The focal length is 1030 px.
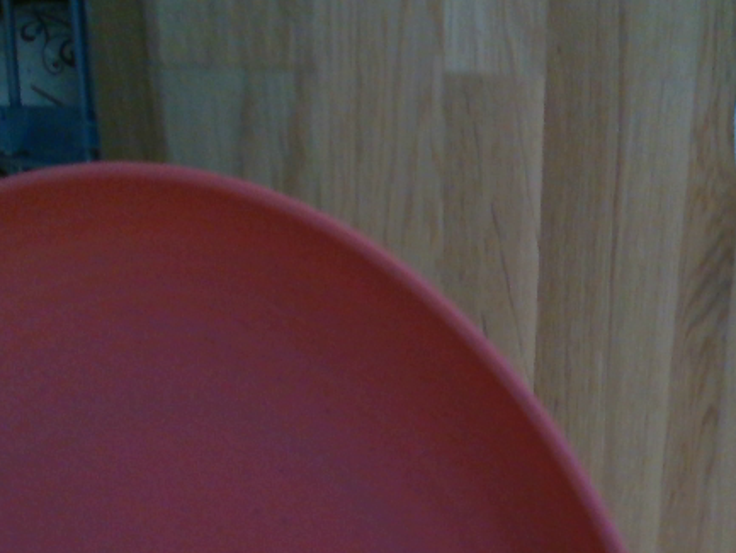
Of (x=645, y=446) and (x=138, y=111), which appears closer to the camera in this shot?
(x=138, y=111)

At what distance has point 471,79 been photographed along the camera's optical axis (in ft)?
1.06

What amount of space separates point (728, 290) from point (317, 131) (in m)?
0.26

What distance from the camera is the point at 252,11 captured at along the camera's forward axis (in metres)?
0.26

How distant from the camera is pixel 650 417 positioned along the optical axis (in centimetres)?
44.0

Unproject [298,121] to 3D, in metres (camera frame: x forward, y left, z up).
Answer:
(0.279, 0.019, 0.041)

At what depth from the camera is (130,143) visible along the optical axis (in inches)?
9.69

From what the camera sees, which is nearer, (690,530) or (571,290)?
(571,290)

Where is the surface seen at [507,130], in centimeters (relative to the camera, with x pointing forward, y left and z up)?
(33.9, -4.6, 4.8)

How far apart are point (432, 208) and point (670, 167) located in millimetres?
140

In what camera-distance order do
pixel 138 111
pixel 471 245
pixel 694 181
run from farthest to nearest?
pixel 694 181 > pixel 471 245 > pixel 138 111

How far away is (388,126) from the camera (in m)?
0.30

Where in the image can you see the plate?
(213,480)

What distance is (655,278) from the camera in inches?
16.59

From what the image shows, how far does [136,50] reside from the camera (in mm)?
244

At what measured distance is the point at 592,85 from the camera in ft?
1.20

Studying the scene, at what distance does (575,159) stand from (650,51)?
5.7 cm

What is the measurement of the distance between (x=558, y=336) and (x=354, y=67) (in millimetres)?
142
